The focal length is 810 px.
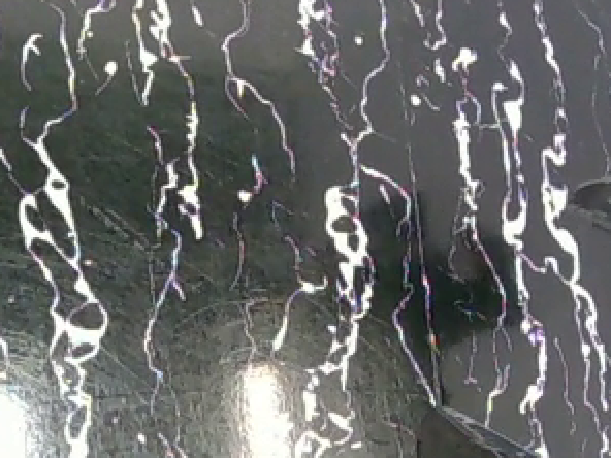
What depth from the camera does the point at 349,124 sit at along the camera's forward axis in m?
0.462

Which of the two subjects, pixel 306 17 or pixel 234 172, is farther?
pixel 306 17

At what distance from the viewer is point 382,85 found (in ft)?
1.580

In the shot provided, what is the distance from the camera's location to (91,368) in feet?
1.143

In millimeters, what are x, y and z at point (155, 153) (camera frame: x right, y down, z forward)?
(-73, -36, 390)

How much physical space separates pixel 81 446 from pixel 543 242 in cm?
32.4

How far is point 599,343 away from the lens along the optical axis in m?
0.540

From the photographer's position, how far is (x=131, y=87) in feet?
1.282

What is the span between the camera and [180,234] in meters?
0.388

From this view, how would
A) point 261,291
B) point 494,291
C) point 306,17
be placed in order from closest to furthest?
1. point 261,291
2. point 306,17
3. point 494,291

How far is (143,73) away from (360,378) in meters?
0.192

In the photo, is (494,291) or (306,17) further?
(494,291)

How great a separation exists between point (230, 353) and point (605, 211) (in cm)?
19.2

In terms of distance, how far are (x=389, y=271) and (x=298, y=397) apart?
0.093 m

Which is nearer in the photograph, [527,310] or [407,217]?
[407,217]

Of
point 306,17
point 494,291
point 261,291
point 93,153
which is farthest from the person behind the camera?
point 494,291

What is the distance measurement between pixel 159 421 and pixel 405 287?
0.546 feet

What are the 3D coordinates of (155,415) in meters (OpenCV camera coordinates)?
(-0.069, 0.086, 0.360)

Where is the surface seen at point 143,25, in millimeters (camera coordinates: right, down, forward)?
(-80, -100, 402)

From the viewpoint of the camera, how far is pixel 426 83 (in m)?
0.502

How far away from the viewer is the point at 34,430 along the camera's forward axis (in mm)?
328

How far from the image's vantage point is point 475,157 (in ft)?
1.677

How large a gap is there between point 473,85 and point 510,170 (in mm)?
57
